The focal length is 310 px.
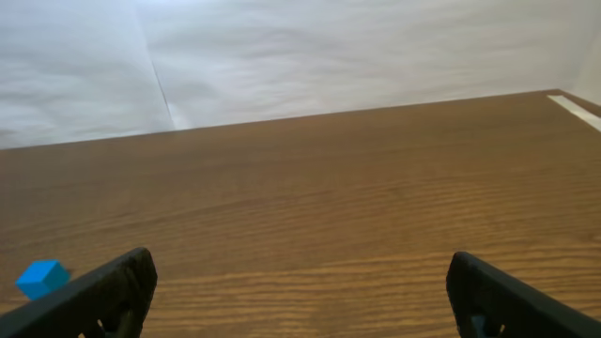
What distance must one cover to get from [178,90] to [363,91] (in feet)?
1.187

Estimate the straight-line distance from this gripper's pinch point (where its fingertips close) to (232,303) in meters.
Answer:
0.216

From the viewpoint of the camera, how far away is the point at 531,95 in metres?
0.619

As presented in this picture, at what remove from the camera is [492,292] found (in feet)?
0.249

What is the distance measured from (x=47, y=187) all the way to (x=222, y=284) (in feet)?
1.285

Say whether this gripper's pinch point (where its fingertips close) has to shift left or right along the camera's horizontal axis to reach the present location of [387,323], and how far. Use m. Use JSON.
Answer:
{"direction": "right", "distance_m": 0.073}

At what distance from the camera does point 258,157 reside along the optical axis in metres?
0.509

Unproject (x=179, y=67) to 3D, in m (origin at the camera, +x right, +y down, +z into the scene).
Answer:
(-0.221, -0.195, 0.568)

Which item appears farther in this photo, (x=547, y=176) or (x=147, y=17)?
(x=147, y=17)

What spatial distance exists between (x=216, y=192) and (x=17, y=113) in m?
0.485

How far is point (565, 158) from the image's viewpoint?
432 millimetres

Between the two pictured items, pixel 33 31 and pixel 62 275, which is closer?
pixel 62 275

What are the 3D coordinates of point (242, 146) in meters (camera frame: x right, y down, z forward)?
(-0.100, -0.045, 0.547)

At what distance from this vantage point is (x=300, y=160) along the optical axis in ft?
1.612

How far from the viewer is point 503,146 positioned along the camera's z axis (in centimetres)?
46.9

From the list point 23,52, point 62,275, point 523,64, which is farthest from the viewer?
point 523,64

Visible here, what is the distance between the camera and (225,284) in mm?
302

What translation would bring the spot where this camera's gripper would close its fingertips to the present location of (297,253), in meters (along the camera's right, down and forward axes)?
(-0.002, 0.057, 0.228)

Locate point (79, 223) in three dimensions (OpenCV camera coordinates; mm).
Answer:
(-292, 69, 405)

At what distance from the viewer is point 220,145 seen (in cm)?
56.1

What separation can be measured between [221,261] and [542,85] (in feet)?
2.335

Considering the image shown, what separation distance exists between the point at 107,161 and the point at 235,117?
245 mm

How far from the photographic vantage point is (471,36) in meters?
0.566

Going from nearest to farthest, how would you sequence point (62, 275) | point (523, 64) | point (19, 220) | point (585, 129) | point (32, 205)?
point (62, 275) < point (19, 220) < point (32, 205) < point (585, 129) < point (523, 64)

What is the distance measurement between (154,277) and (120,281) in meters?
0.020

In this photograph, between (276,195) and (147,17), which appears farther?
(147,17)

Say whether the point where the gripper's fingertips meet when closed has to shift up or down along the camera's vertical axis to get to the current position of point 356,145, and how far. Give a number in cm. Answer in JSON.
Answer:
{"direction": "up", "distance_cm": 7.6}
